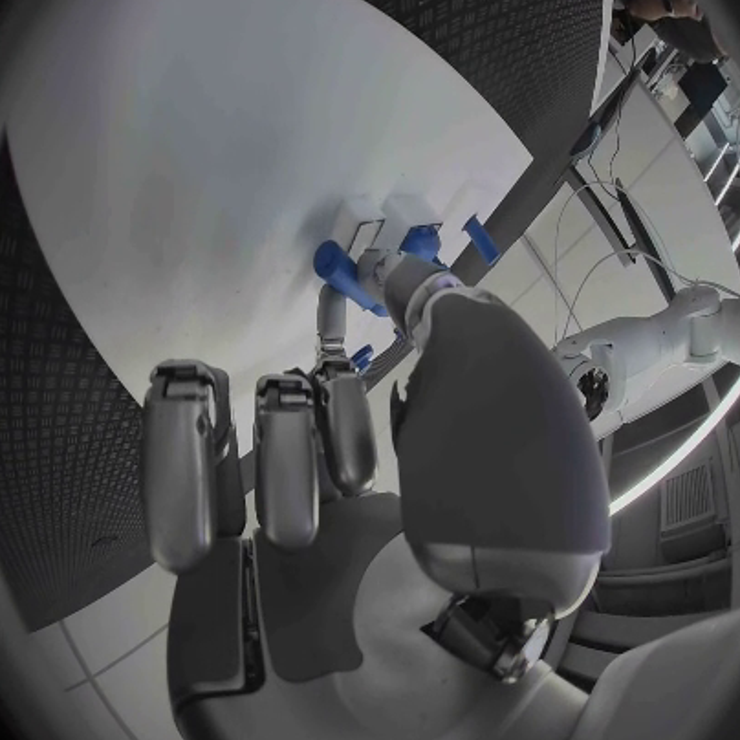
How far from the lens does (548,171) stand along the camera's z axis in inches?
14.02

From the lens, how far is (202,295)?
83mm

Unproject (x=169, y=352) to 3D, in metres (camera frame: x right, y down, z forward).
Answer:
(-0.089, -0.005, 0.087)

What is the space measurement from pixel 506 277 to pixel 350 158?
64.91 inches

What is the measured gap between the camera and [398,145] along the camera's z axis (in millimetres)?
92

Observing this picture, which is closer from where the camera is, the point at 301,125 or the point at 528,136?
the point at 301,125

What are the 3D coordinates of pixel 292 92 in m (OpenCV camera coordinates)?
(-0.023, -0.062, 0.050)

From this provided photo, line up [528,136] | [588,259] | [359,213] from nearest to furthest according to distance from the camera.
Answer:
1. [359,213]
2. [528,136]
3. [588,259]

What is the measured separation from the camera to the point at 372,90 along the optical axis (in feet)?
0.208

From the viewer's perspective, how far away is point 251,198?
0.069 metres

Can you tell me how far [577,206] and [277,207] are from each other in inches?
63.67

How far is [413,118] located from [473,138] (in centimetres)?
6.5

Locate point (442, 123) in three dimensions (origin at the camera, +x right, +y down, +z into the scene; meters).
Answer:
(0.036, -0.098, 0.095)

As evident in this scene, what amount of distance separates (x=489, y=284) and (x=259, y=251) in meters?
1.693

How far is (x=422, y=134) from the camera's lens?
9.4 cm

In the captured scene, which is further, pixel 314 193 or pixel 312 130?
pixel 314 193

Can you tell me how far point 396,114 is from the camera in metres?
0.077

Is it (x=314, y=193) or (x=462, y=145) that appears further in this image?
(x=462, y=145)

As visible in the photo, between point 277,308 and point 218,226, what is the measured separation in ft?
0.202

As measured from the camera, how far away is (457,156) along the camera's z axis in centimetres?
12.5

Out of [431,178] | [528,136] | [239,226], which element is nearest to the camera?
[239,226]

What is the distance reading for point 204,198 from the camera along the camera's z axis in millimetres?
56

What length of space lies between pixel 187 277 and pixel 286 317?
7.2 centimetres
